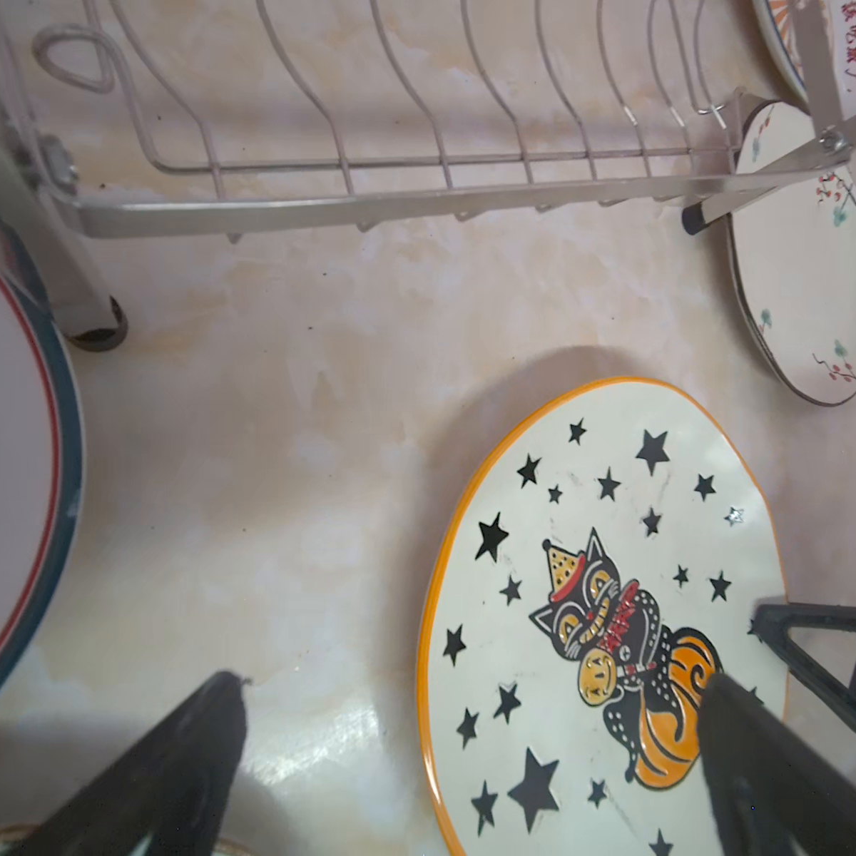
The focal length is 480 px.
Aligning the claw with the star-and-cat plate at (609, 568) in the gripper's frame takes 72mm to the right and 73mm down.
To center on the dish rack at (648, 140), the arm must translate right.
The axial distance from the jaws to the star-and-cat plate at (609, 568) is 117mm.
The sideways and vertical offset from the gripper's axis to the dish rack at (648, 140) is 112mm to the right and 103mm up.
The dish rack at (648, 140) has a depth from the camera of 282mm.
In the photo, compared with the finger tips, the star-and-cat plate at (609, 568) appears higher.
